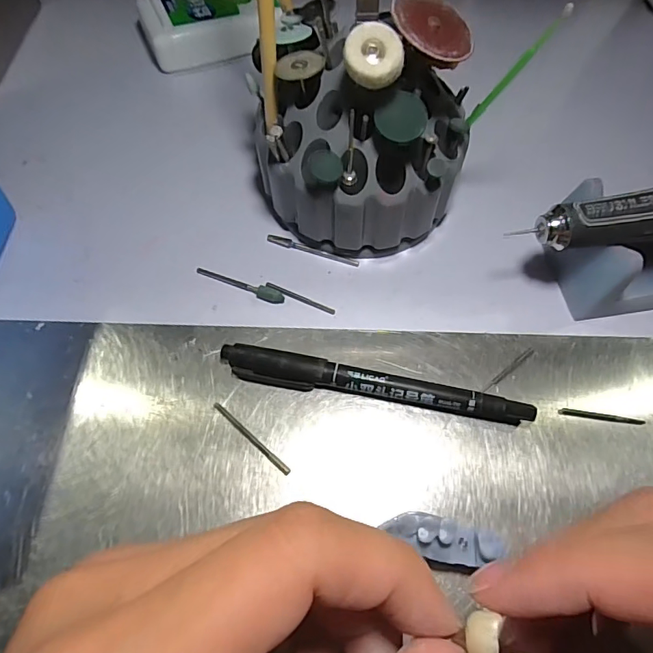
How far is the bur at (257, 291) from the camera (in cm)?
22.9
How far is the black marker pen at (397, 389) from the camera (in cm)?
20.4
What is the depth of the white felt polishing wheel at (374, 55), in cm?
17.1
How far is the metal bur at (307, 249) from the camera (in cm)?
24.2
